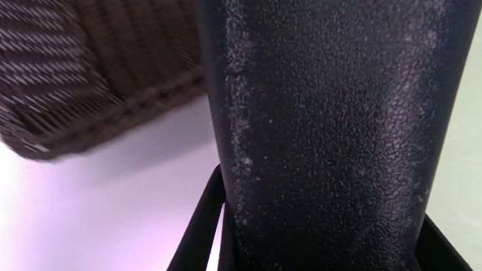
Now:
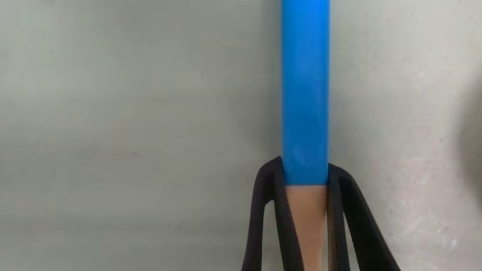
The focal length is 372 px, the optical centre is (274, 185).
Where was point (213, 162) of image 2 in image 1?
out of view
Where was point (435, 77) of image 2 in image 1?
out of view
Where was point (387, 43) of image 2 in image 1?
out of view
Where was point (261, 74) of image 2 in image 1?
out of view
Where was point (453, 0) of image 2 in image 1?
out of view
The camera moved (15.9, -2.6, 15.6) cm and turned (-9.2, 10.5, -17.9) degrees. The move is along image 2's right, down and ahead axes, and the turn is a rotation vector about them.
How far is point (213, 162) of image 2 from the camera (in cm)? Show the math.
Same point in image 1: out of view, so can't triangulate
Depth ~ 13.3 cm
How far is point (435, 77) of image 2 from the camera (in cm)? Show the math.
Same point in image 1: out of view, so can't triangulate
Depth ~ 12.5 cm
